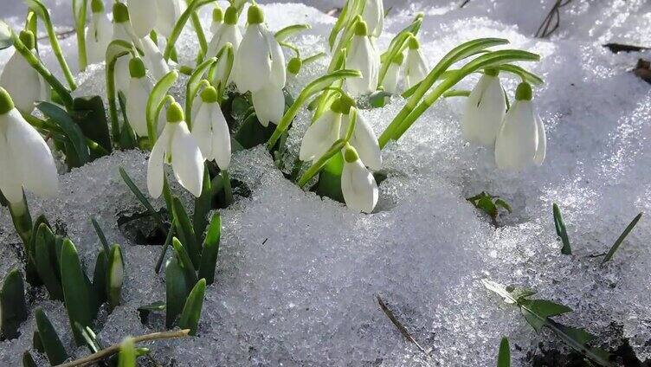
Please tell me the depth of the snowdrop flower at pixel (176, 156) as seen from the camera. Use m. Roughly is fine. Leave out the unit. 0.30
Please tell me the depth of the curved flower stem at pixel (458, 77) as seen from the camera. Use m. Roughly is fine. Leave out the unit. 0.34
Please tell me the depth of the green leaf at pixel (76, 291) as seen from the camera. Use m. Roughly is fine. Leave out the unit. 0.31
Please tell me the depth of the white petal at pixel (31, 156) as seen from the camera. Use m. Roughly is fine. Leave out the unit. 0.30
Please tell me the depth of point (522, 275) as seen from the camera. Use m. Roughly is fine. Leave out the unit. 0.35
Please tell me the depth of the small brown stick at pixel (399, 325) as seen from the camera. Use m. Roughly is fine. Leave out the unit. 0.33
